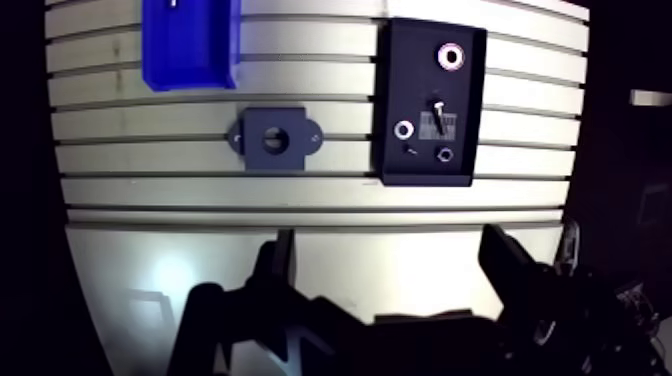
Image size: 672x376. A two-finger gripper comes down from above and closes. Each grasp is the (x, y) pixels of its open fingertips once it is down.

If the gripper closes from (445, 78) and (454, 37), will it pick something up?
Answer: Yes

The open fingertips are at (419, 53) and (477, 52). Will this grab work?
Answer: No

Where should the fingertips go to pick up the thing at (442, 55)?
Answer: [[449, 79], [450, 35]]

